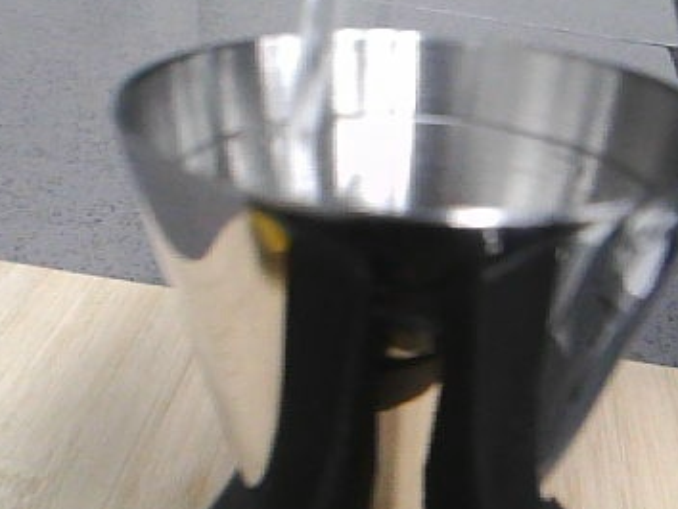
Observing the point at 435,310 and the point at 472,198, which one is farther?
the point at 472,198

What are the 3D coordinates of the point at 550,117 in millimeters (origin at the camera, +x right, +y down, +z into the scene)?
(26, -17, 114)

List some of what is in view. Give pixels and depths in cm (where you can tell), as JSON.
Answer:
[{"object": "thin clear stream", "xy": [318, 4]}, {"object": "steel jigger", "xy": [424, 186], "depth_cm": 12.2}]

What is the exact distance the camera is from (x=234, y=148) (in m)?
0.10

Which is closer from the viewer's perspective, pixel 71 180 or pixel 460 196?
pixel 460 196

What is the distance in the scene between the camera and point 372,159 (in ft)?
0.40

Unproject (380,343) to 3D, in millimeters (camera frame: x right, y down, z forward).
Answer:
(3, 6, 61)

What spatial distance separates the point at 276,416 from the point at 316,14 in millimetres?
56

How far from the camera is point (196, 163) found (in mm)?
94

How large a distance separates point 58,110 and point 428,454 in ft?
1.58

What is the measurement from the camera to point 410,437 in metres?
0.07

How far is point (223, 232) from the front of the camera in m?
0.06

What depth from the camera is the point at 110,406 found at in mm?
292

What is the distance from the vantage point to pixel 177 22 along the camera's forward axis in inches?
25.78

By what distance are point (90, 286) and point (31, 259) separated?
0.06 metres

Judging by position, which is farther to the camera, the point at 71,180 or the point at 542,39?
the point at 542,39

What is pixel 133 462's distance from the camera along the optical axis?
273 millimetres
